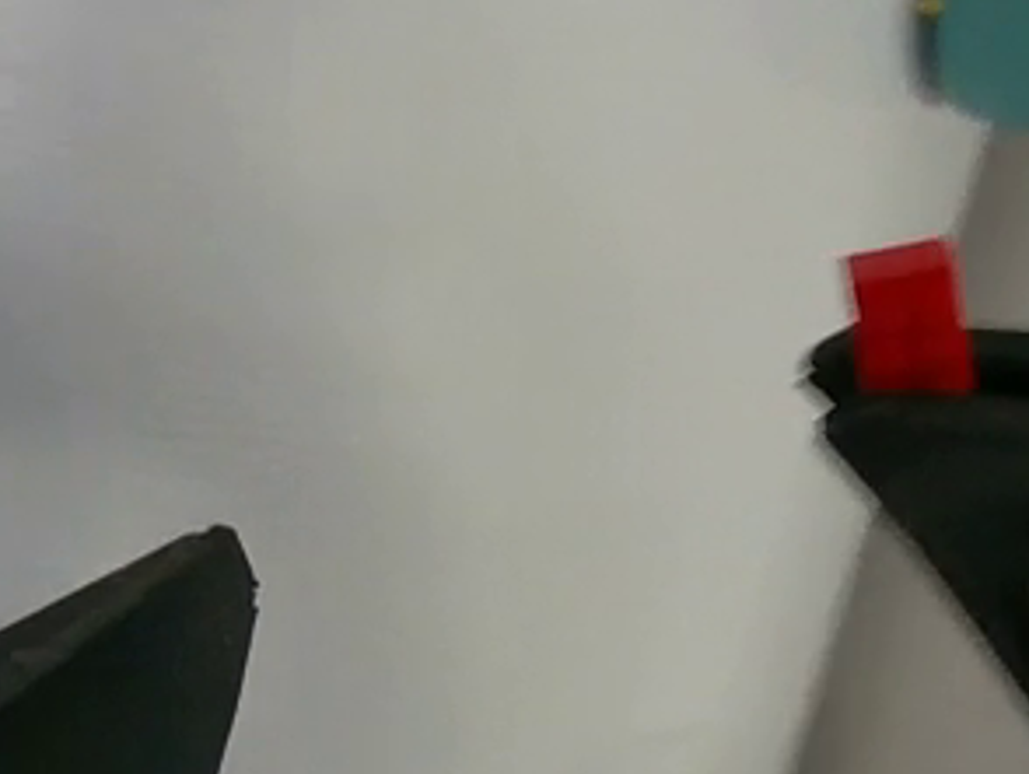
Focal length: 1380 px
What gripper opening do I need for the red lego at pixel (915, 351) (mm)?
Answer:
16
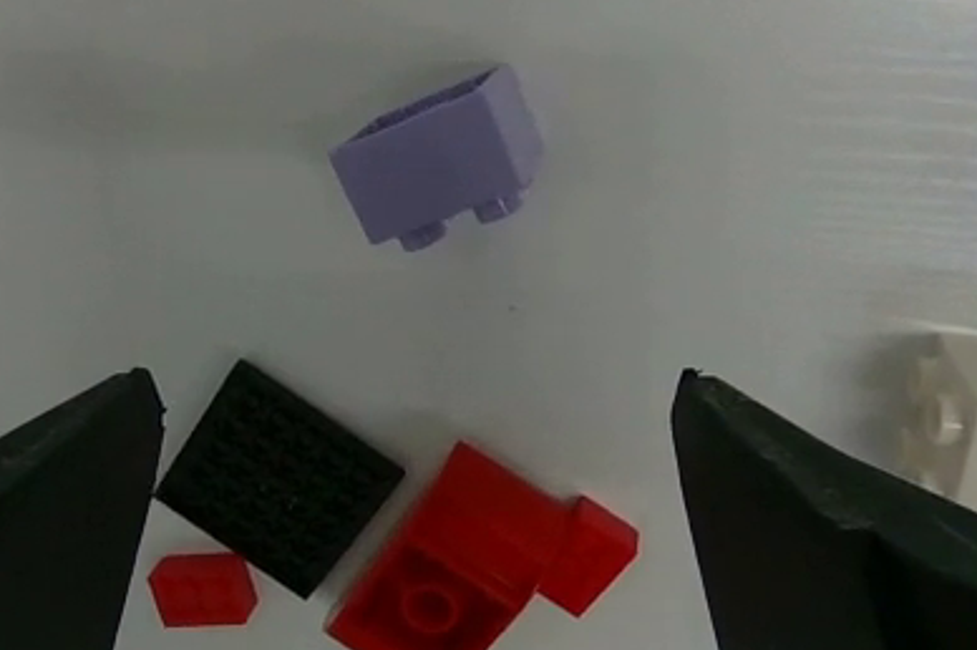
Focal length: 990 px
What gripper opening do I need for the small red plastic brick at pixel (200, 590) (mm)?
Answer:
18
